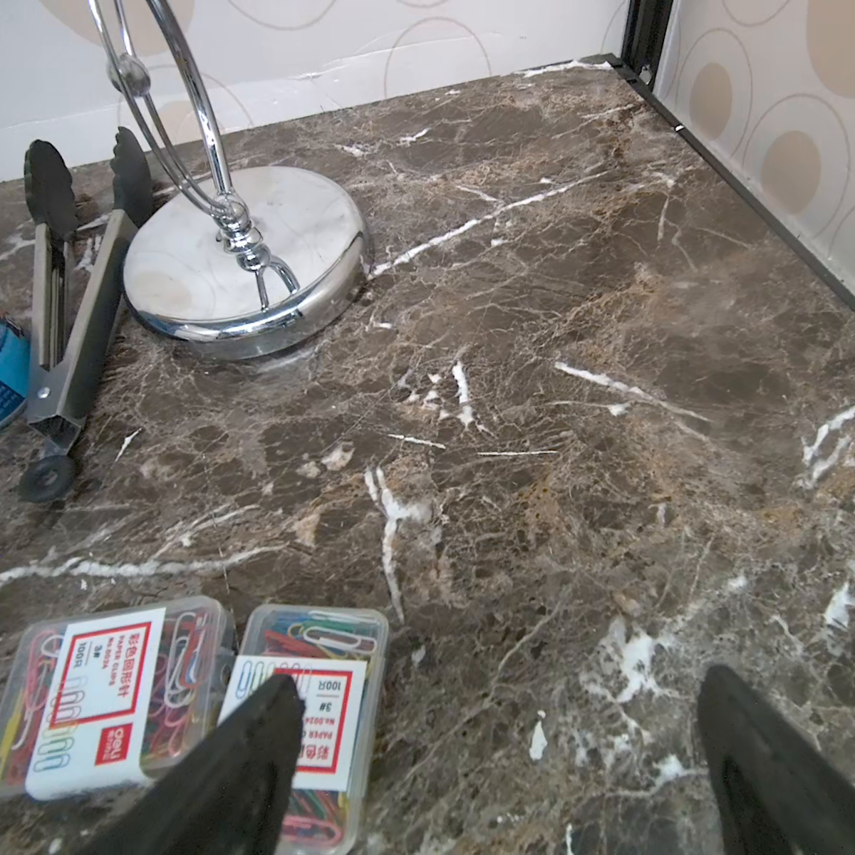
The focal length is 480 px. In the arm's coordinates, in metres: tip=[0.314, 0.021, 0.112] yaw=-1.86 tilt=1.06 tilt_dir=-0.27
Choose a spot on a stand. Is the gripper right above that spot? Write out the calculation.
Stand: pixel (247, 252)
Spot straight below the gripper: (513, 732)
Offset right in the picture ≈ -0.153 m
Offset up in the picture ≈ 0.225 m
Picture right, in the arm's axes = (cos(yaw), sin(yaw)) = (cos(-1.86), sin(-1.86)) = (-0.285, -0.958)
Picture up, in the arm's axes = (-sin(yaw), cos(yaw)) = (0.958, -0.285)
Move = offset right × picture right + offset up × picture up = -0.153 × (-0.285, -0.958) + 0.225 × (0.958, -0.285) = (0.259, 0.082) m
New position = tip + move = (0.314, 0.021) + (0.259, 0.082) = (0.573, 0.103) m
Distance to move = √(0.259² + 0.082²) = 0.272 m
Lined up (within 0.02 m)? 0.272 ≥ 0.02, so no
